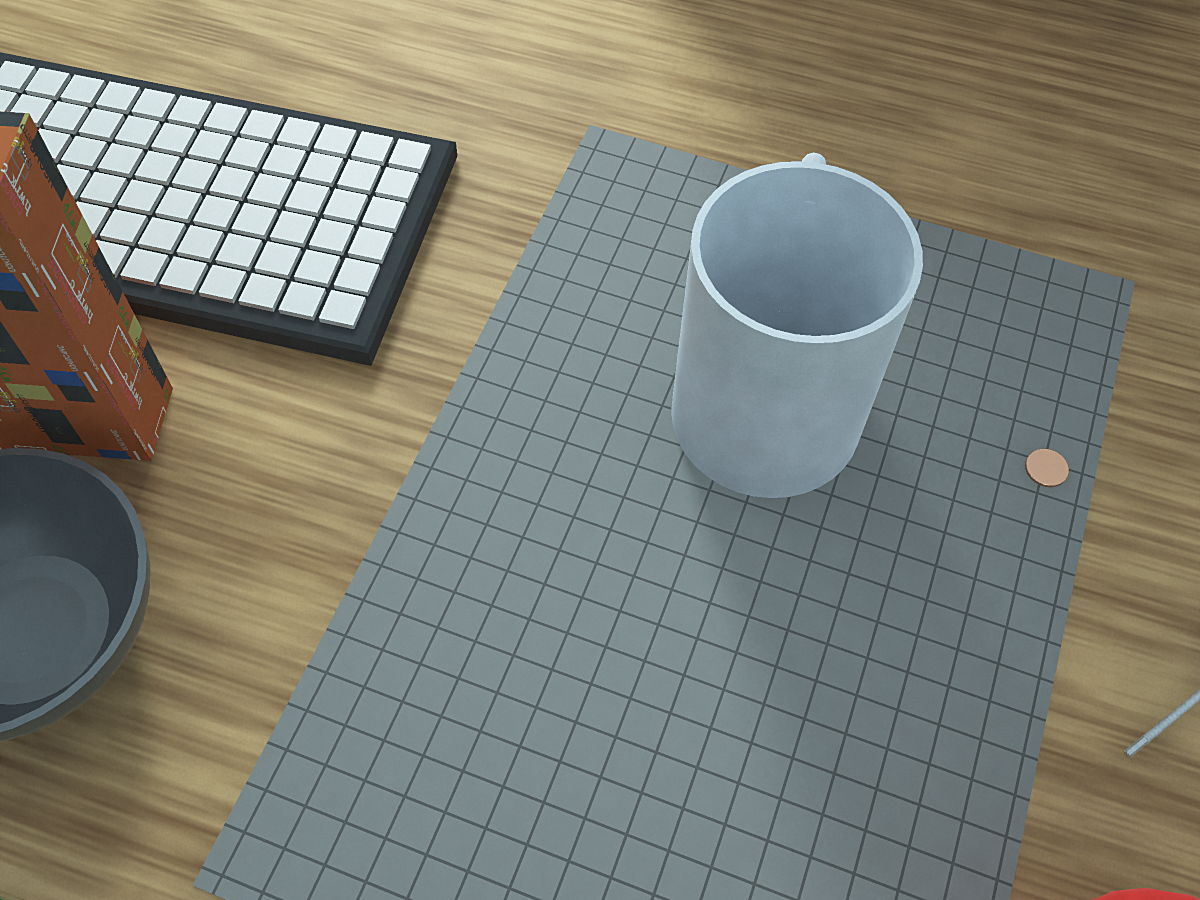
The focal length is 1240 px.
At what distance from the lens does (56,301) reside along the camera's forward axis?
0.437 meters

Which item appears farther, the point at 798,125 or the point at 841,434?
the point at 798,125

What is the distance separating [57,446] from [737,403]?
0.946ft

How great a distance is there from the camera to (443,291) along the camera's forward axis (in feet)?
1.908

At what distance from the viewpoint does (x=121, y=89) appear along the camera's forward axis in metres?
0.620

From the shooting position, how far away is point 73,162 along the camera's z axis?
1.956 feet

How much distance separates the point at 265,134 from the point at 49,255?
19.9 centimetres

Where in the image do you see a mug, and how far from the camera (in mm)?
(798, 281), 527 mm

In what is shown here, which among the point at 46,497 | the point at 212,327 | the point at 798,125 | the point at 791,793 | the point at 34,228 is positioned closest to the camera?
the point at 34,228

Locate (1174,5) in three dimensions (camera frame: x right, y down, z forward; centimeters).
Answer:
(31.7, -24.5, 68.6)

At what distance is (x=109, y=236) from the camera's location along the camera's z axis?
574 millimetres

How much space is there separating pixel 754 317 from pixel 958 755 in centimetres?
20.3

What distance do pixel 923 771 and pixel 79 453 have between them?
0.371 meters

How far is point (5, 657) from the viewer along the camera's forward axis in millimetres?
485

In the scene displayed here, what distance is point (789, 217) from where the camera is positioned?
49.4cm

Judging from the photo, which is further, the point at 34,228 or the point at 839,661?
the point at 839,661

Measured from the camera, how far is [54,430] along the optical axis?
516mm

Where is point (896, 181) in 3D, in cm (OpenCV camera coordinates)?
(14.8, -13.4, 61.9)
